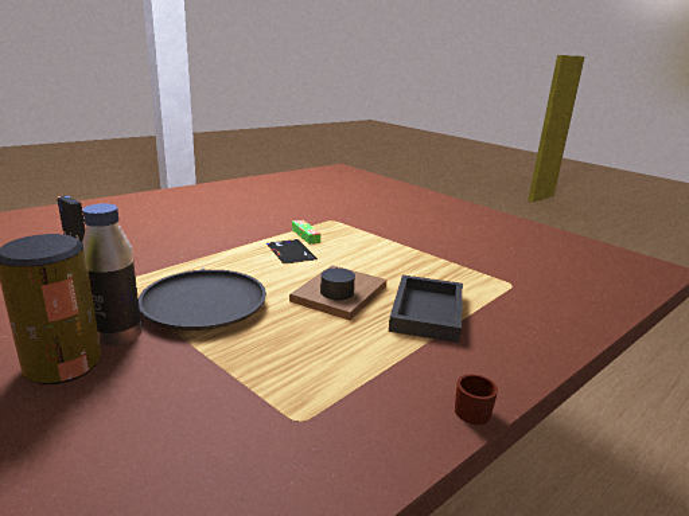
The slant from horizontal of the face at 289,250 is 0 deg.
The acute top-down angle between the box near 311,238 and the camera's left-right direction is 62 deg.
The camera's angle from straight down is 67 deg.
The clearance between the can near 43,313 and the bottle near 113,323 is 0.3 in.
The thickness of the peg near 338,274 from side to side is 1.6 in.
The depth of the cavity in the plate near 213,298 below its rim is 0.5 in.
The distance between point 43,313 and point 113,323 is 3.4 in.
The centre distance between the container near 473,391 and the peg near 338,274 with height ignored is 9.2 in.
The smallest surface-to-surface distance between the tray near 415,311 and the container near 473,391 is 3.8 in.
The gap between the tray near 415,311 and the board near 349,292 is 0.7 in.
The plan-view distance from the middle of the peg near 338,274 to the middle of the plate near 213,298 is 6.2 in.
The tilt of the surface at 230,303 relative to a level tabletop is 0 deg.
